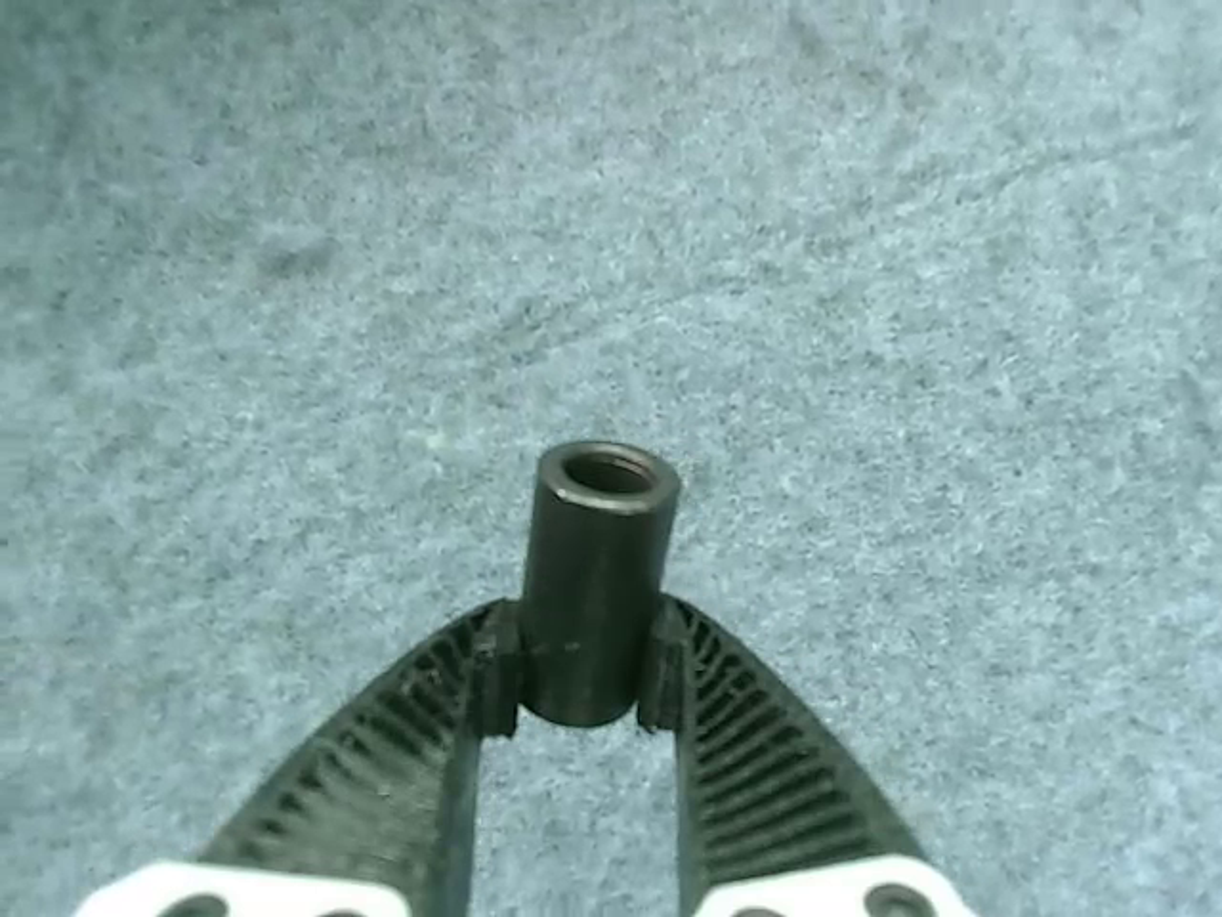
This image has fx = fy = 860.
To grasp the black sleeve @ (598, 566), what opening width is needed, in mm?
About 18mm.
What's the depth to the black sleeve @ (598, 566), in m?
Maybe 0.106m.
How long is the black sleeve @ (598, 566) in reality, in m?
I'd guess 0.039m.
